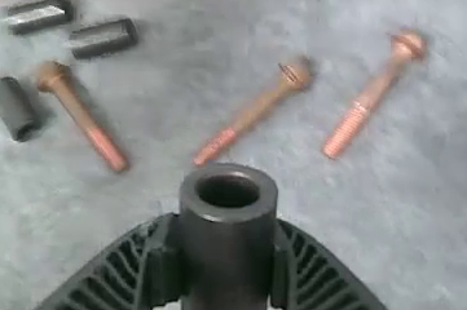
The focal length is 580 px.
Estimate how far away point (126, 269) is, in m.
0.11
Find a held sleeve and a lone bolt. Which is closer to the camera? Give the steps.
Held sleeve: at (227, 249), depth ≈ 11.4 cm
Lone bolt: at (82, 114), depth ≈ 31.3 cm
Comparison: 11.4 < 31.3
Closer: held sleeve
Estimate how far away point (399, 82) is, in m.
0.30
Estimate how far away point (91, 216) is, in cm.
30.8
